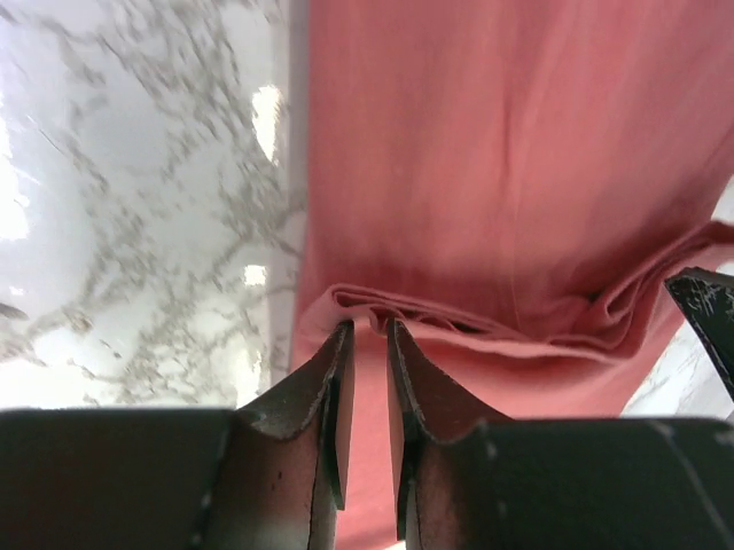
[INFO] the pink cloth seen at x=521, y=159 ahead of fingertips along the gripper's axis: 63 mm
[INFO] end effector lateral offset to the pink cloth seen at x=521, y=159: right 58 mm
